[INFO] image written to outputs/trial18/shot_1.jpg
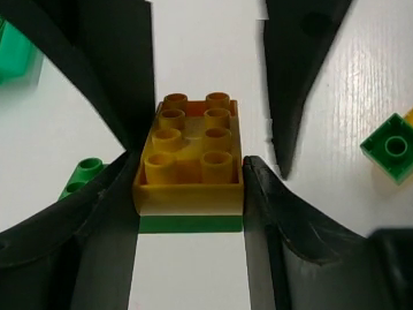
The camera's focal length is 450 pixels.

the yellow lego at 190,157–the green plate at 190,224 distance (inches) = 0.8
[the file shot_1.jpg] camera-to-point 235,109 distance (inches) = 6.5
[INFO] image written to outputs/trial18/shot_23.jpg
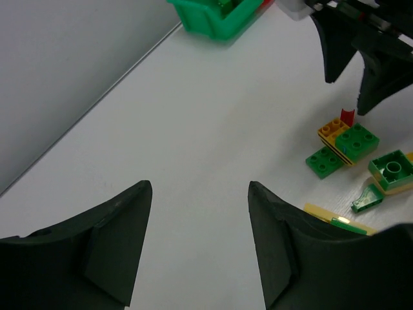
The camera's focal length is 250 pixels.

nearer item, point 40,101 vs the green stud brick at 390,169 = green stud brick at 390,169
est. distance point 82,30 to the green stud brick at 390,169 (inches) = 25.1
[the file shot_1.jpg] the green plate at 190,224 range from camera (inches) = 5.6
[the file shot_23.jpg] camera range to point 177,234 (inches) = 13.7
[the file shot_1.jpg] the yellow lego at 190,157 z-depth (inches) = 5.4
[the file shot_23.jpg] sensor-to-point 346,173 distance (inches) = 12.0
